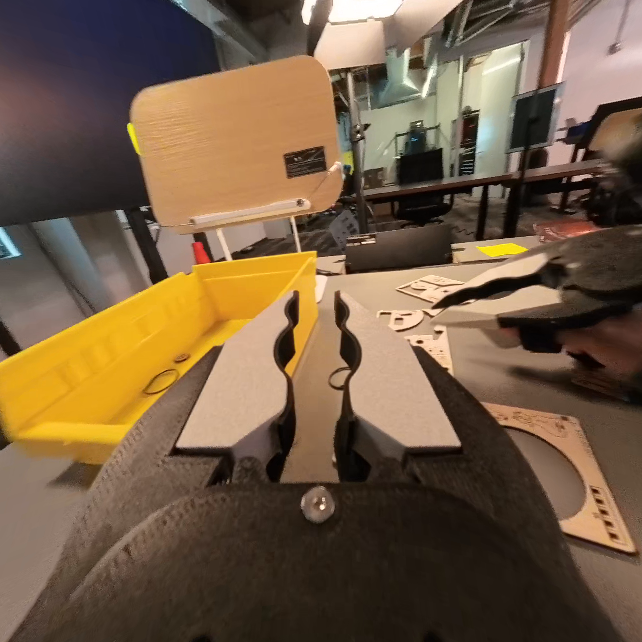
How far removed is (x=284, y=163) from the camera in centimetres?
45.8

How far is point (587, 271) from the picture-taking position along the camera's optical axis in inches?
7.67

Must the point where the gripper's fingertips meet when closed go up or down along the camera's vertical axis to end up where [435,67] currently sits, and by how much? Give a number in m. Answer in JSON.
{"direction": "up", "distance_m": 4.298}

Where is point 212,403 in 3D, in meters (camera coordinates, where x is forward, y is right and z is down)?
(0.074, -0.030, 0.023)

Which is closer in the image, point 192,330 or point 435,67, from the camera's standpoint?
point 192,330

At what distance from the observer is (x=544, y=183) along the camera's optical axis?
6.476ft

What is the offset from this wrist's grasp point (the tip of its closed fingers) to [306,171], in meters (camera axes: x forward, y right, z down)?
(0.306, -0.024, -0.240)

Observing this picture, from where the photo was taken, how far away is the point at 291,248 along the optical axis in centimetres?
441.6

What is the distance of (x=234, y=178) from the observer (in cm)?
46.6

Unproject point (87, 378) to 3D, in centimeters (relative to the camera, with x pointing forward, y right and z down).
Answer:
(27.0, -23.4, 5.7)

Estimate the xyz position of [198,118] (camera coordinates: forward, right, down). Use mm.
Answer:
(452, -205, -341)

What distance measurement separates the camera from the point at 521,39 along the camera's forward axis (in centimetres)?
427.6

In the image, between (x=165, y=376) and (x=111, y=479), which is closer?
(x=111, y=479)

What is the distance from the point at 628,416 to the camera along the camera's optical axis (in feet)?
0.659

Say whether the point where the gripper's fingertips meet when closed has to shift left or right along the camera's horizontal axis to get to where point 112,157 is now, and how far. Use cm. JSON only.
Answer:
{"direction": "left", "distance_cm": 89.5}

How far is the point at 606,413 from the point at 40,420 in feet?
1.508

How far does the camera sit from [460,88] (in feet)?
15.784

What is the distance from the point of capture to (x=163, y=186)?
47.4 centimetres

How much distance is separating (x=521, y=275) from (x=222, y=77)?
530 millimetres

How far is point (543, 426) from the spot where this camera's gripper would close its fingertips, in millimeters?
198

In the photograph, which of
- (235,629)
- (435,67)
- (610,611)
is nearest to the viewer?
(235,629)

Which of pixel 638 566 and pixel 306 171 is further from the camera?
pixel 306 171

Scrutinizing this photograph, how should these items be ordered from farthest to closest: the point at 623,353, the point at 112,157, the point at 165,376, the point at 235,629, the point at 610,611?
the point at 112,157 → the point at 165,376 → the point at 623,353 → the point at 610,611 → the point at 235,629

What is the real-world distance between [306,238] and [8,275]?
147.67 inches

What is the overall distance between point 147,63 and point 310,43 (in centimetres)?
129.7

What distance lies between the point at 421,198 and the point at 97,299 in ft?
10.406

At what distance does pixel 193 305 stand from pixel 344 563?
1.448 feet
